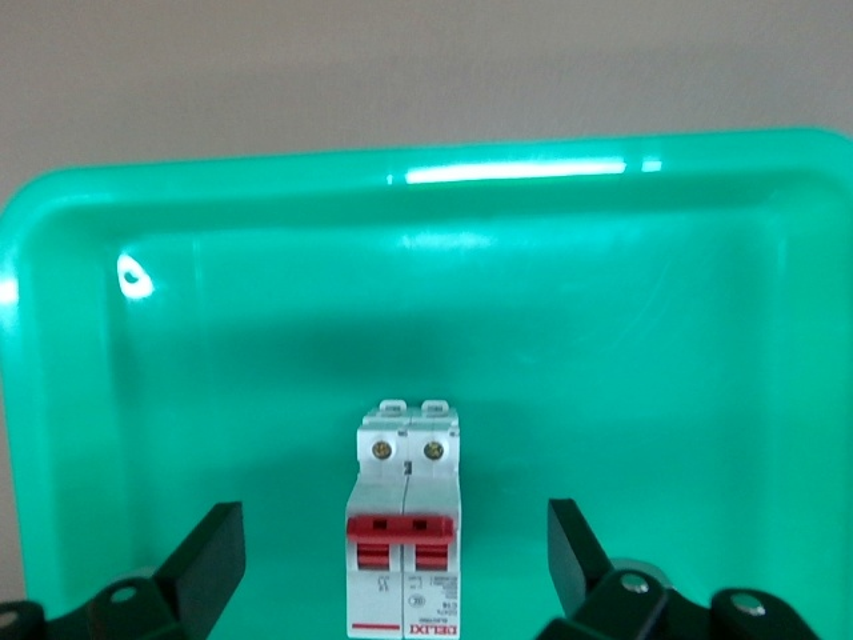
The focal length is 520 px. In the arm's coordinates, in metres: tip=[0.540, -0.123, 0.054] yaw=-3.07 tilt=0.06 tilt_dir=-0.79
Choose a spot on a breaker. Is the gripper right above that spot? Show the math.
Breaker: pixel (404, 507)
Spot straight below the gripper: (395, 509)
Gap right in the image: about 0.003 m
Gap up in the image: about 0.001 m
Image right, in the arm's axes = (cos(yaw), sin(yaw)) = (cos(-3.07), sin(-3.07)) = (-0.997, -0.072)
Image up, in the arm's axes = (-sin(yaw), cos(yaw)) = (0.072, -0.997)
Move = gap right * image right + gap up * image up = 0.003 * (-0.997, -0.072) + 0.001 * (0.072, -0.997) = (-0.003, -0.001) m
Target = tip + move = (0.540, -0.123) + (-0.003, -0.001) = (0.537, -0.124) m
Distance to move = sqrt((-0.003)^2 + (-0.001)^2) = 0.003 m
Lined up (within 0.02 m)? 0.003 < 0.02, so yes
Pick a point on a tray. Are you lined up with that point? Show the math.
Tray: pixel (627, 310)
Spot straight below the gripper: (395, 509)
Gap right in the image: about 0.091 m
Gap up in the image: about 0.060 m
Image right, in the arm's axes = (cos(yaw), sin(yaw)) = (cos(-3.07), sin(-3.07)) = (-0.997, -0.072)
Image up, in the arm's axes = (-sin(yaw), cos(yaw)) = (0.072, -0.997)
Move = gap right * image right + gap up * image up = 0.091 * (-0.997, -0.072) + 0.060 * (0.072, -0.997) = (-0.086, -0.066) m
Target = tip + move = (0.540, -0.123) + (-0.086, -0.066) = (0.454, -0.189) m
Distance to move = sqrt((-0.086)^2 + (-0.066)^2) = 0.108 m
Lined up (within 0.02 m)? 0.108 >= 0.02, so no
